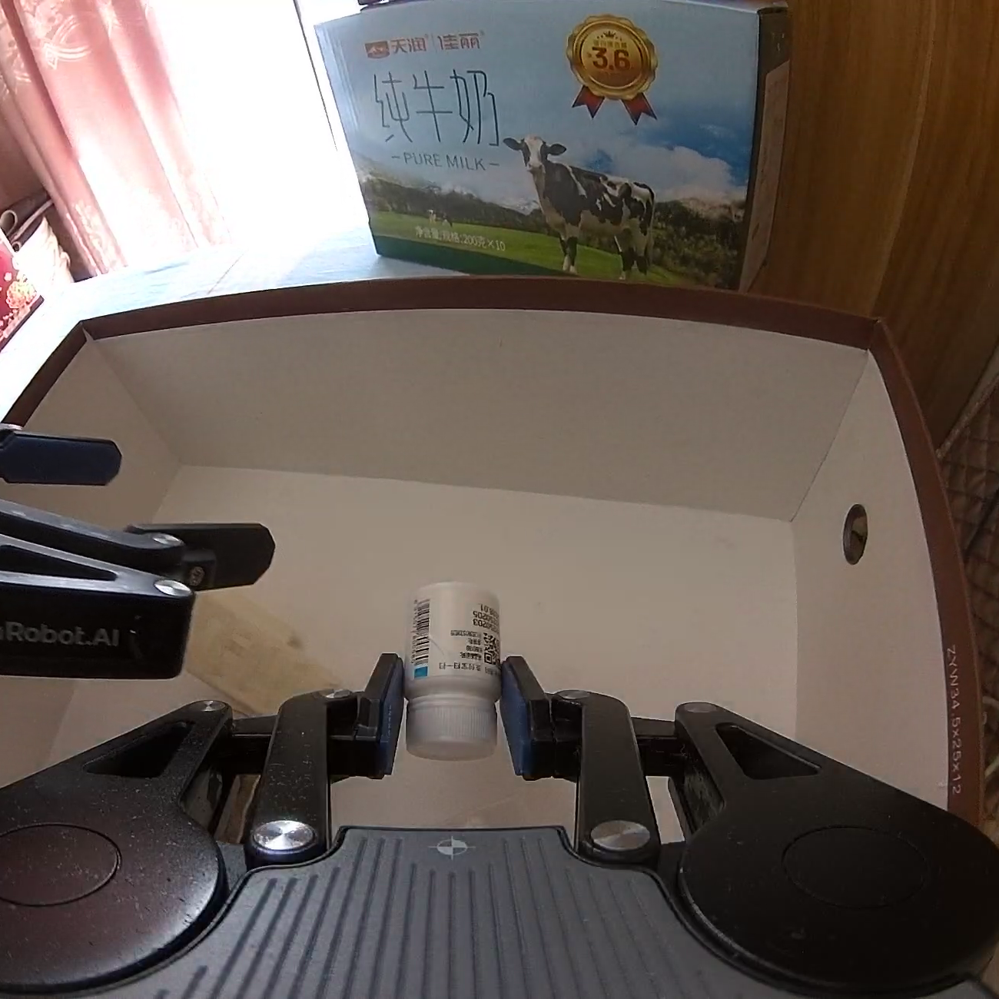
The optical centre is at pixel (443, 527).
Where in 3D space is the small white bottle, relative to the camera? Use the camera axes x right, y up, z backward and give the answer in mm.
(1, -30, -131)

